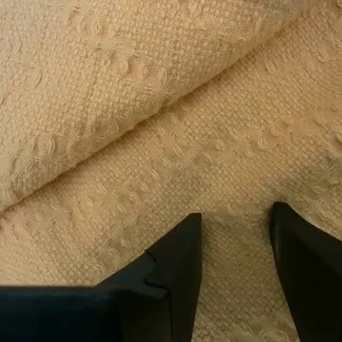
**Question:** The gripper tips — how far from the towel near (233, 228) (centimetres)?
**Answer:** ~0.8 cm

